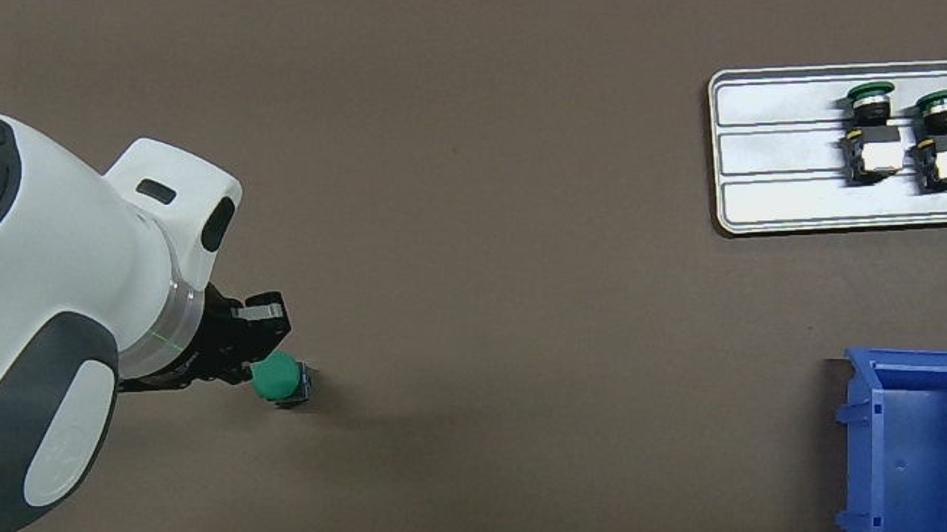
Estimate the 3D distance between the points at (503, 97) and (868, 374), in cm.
39.0
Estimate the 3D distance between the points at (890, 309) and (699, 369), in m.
0.175
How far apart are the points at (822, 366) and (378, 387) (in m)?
0.384
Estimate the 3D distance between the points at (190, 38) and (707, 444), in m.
0.580
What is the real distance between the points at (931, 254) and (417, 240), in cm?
45.3
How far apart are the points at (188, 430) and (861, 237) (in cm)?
60.8
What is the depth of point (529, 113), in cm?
87.5
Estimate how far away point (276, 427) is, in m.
0.847
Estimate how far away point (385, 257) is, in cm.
86.2
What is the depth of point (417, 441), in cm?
84.6
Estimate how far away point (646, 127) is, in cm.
87.6
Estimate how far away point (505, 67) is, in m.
0.878
